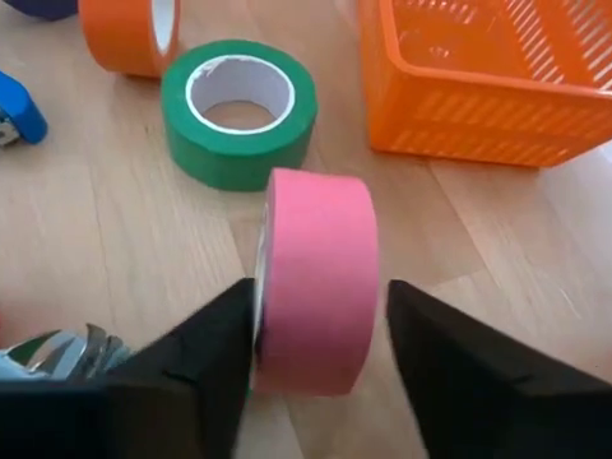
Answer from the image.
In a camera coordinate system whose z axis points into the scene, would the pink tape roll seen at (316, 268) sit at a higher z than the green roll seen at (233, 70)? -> no
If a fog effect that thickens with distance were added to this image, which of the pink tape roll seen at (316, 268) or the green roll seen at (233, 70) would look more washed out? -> the green roll
